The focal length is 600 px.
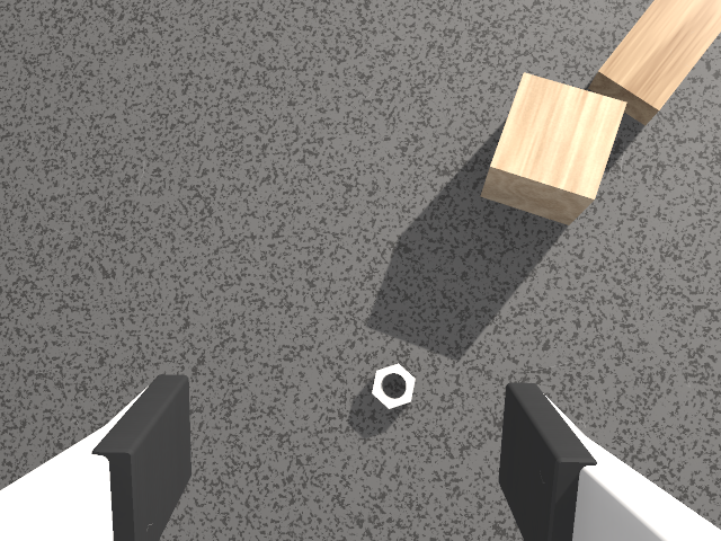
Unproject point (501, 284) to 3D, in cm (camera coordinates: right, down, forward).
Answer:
(6.0, 0.6, 25.5)

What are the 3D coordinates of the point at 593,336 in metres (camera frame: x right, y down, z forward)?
(0.096, 0.027, 0.247)

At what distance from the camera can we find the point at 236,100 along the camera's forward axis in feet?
0.922

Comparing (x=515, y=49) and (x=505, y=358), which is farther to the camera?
(x=515, y=49)

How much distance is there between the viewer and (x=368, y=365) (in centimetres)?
25.5

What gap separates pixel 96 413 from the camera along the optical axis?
26.3cm

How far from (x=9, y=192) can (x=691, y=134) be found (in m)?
0.309

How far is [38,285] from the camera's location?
276 mm

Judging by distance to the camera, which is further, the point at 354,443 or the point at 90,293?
the point at 90,293

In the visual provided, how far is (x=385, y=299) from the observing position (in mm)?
259

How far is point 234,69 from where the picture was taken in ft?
0.931

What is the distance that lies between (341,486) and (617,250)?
5.94 inches

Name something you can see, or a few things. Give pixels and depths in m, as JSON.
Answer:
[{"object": "block", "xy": [553, 149], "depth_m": 0.222}, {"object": "nut", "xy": [381, 393], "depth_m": 0.244}]

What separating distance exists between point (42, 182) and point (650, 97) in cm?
27.3

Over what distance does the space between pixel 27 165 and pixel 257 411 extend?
16.2 centimetres

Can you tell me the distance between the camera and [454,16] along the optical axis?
0.277 m

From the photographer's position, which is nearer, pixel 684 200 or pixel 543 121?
pixel 543 121

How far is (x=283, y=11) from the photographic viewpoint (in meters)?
0.286
